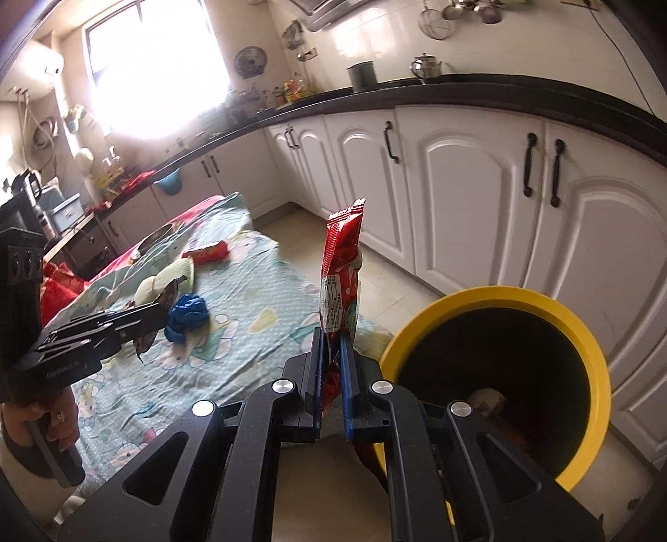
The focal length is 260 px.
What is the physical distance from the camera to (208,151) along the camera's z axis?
1359mm

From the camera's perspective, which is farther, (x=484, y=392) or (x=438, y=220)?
(x=438, y=220)

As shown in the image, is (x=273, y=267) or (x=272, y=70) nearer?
(x=273, y=267)

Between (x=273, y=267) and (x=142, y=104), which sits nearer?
(x=273, y=267)

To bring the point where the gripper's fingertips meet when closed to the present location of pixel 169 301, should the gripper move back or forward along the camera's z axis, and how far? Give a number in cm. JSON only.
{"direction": "forward", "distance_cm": 3.6}

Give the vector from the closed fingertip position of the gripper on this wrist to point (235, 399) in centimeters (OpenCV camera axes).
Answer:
(-8.6, 7.5, 6.8)

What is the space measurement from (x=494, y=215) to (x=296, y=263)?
1.038 m

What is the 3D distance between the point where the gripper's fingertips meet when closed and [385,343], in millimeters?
179

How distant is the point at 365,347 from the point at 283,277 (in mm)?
138

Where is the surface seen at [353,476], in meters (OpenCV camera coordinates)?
(0.025, 0.221, 0.214)

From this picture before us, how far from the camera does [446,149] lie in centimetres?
49.4

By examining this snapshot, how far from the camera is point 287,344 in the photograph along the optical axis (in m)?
0.239

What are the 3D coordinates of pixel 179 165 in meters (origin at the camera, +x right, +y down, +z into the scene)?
(-0.950, -0.679, 1.294)

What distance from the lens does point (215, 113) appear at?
1.635 metres

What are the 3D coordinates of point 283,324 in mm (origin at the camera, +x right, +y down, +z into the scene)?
(-49, 53, 260)

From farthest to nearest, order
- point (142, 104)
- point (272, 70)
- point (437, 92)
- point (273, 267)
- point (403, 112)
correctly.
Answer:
point (272, 70), point (142, 104), point (403, 112), point (437, 92), point (273, 267)

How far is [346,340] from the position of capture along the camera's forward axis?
0.109 meters

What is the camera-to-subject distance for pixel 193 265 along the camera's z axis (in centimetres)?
38.3

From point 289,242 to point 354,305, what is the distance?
143.9cm

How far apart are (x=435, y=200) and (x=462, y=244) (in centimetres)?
13.9

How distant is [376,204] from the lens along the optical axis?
88.9 centimetres

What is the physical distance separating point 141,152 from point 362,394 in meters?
2.340

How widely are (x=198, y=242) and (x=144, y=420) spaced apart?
381mm

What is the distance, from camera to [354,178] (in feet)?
3.022

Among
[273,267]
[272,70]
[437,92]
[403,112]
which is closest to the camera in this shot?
[273,267]

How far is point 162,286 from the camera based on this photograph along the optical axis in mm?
339

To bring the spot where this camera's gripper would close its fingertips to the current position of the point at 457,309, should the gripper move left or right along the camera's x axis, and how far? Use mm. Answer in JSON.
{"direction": "right", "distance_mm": 150}
